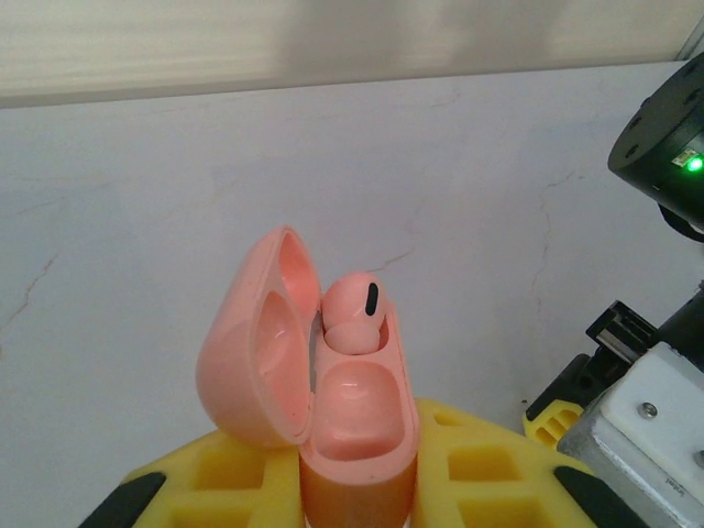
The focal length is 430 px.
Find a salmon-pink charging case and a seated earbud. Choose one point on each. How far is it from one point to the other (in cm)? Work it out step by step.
Salmon-pink charging case: pixel (353, 429), depth ~ 7.5 cm
Seated earbud: pixel (353, 307), depth ~ 9.5 cm
Offset in the image plane ~ 1.9 cm
Depth offset = 9.5 - 7.5 = 2.0 cm
Total distance = sqrt(offset in the image plane**2 + depth offset**2) = sqrt(1.9**2 + 2.0**2) = 2.8 cm
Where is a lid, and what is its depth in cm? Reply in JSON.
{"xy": [253, 378], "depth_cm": 6.2}
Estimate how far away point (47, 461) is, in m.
0.23
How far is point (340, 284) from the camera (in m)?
0.10
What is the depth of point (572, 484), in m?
0.06
